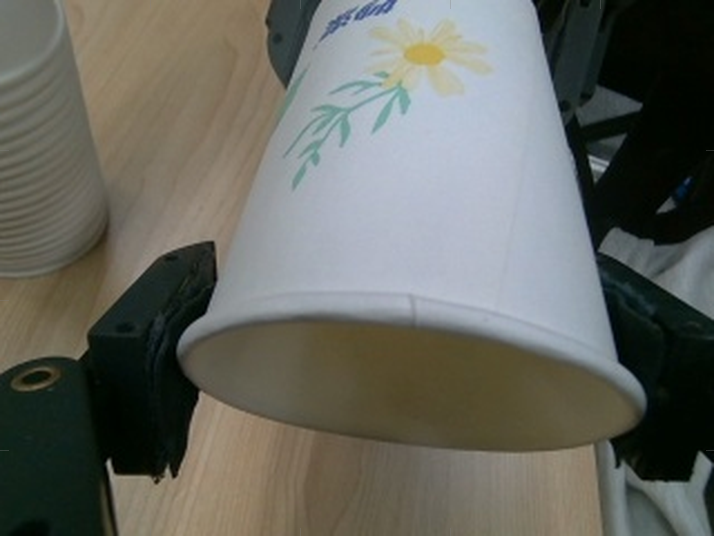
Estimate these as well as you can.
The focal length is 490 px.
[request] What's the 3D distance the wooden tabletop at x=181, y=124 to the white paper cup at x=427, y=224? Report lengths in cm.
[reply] Looks like 25.5 centimeters.
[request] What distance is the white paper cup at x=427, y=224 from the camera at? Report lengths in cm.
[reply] Roughly 6.3 centimeters.
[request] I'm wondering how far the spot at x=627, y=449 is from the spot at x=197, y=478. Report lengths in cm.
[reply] They're about 15.9 centimeters apart.
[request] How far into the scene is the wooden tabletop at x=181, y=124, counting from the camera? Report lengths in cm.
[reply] 27.8 centimeters, roughly.
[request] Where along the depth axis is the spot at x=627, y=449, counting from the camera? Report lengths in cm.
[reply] The spot at x=627, y=449 sits about 8.2 centimeters away.
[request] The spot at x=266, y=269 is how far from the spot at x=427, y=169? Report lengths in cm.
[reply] It's about 2.6 centimeters.
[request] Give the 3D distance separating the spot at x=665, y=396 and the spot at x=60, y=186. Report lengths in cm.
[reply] Around 20.1 centimeters.
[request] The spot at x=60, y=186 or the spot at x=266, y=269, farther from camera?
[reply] The spot at x=60, y=186 is farther.
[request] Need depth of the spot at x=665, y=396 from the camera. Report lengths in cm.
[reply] Roughly 7.6 centimeters.
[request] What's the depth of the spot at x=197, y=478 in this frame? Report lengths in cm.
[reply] Looks like 18.7 centimeters.
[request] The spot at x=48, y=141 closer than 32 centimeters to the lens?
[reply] yes
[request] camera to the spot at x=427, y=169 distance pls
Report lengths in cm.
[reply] 6.7 centimeters from the camera.
